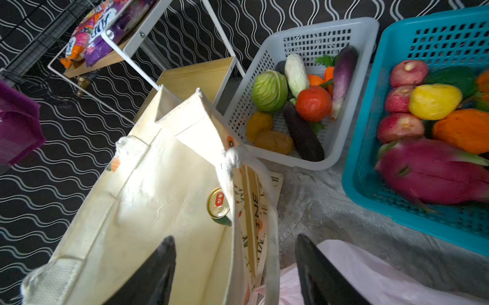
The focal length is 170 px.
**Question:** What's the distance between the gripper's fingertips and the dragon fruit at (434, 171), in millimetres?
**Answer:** 293 mm

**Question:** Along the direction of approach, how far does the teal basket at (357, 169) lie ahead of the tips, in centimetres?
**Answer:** 15.5 cm

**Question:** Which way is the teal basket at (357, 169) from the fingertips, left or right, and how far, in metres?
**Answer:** 0.189 m to the right

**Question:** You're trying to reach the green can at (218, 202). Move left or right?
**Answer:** Left

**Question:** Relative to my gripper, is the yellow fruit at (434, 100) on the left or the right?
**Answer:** Right

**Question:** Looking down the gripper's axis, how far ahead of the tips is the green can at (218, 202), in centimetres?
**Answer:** 17.8 cm

